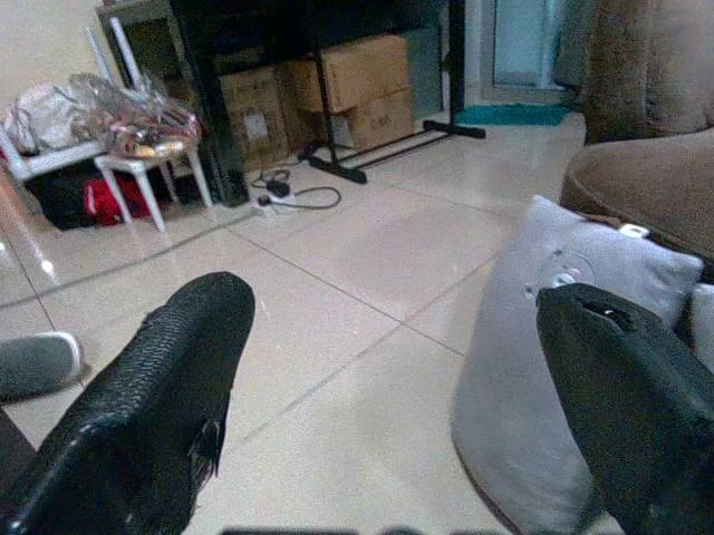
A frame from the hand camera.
Is point [90, 350] nearer to the point the photo was taken from than point [441, 515]? Yes or no?
No
What's the depth of point [690, 77] in this frame (inches)? A rough figure will do. Just the number.
26
Is point [550, 322] in excess of 7 in from the lens? Yes or no?
No
is point [504, 435] nearer to camera compared to point [38, 334]
Yes or no?
Yes
I'm wondering how far point [690, 77] is from point [504, 435]. Answer in inches. A rough figure will do. Just the number.
23
Is point [431, 443] less than 47 in out from the lens? Yes or no?
Yes
